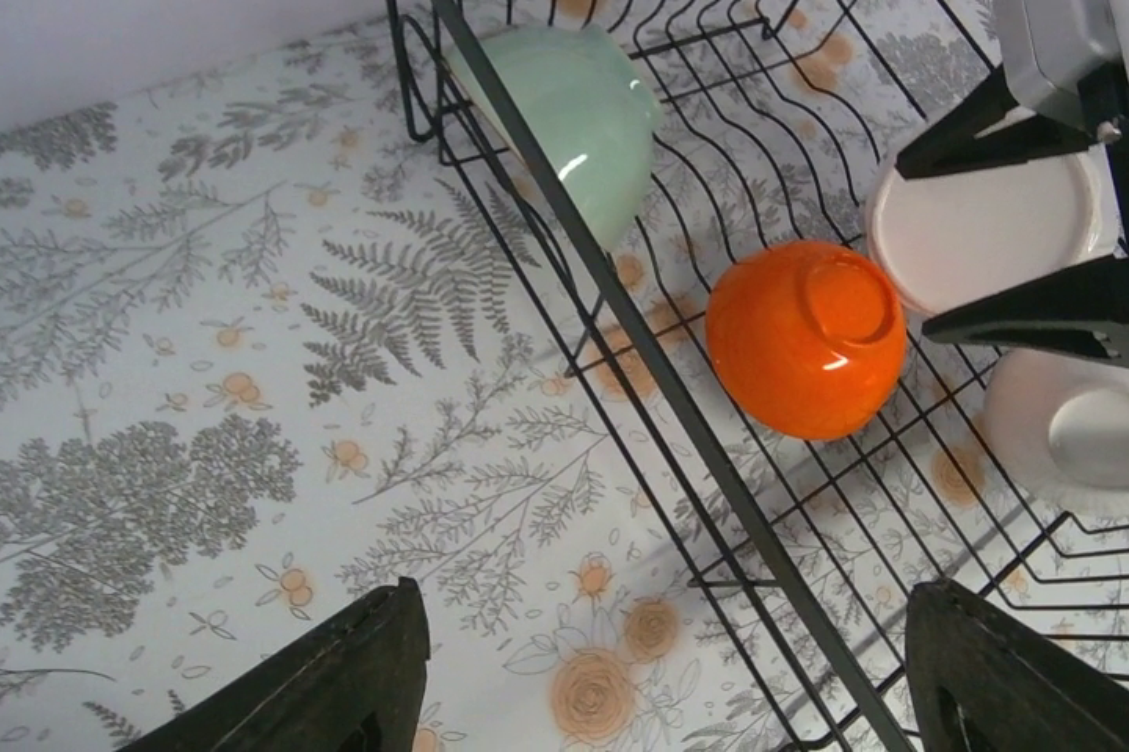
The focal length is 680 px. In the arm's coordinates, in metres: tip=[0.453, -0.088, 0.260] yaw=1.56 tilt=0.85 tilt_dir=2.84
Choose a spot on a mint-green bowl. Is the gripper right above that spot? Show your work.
Mint-green bowl: at (569, 110)
Going straight down, the gripper lands at: (502, 631)
Offset right in the picture ≈ 0.002 m
Offset up in the picture ≈ 0.207 m
Picture right, in the arm's axes = (cos(yaw), sin(yaw)) = (cos(1.56), sin(1.56)) = (0.011, 1.000)
Picture up, in the arm's axes = (-sin(yaw), cos(yaw)) = (-1.000, 0.011)
Move = offset right × picture right + offset up × picture up = 0.002 × (0.011, 1.000) + 0.207 × (-1.000, 0.011) = (-0.207, 0.004) m
New position = tip + move = (0.453, -0.088) + (-0.207, 0.004) = (0.246, -0.084) m
Length of the move = √((-0.207)² + 0.004²) = 0.207 m
Lined up (within 0.02 m)? 0.207 ≥ 0.02, so no
